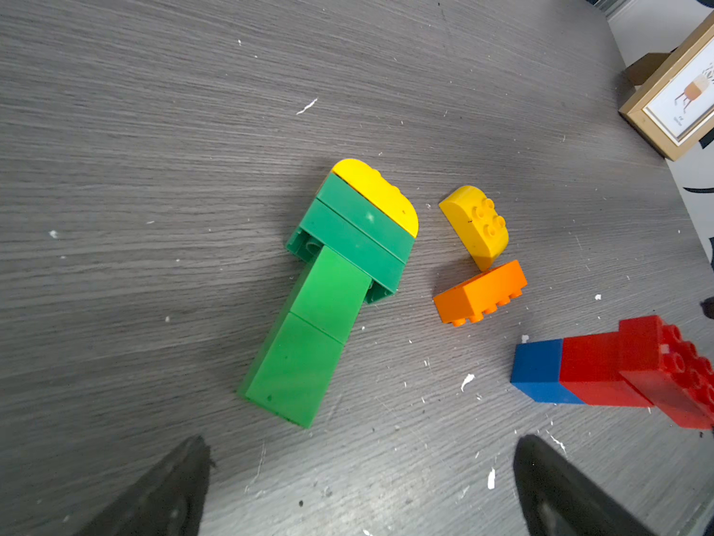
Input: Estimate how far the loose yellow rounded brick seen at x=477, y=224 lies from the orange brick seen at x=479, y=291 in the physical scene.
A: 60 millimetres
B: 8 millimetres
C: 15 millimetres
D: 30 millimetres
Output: A
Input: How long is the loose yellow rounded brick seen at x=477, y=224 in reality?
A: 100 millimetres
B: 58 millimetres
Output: B
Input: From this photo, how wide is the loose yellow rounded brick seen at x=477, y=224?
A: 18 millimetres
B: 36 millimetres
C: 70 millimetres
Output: B
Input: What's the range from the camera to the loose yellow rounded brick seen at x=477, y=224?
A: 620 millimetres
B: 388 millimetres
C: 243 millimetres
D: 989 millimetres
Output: C
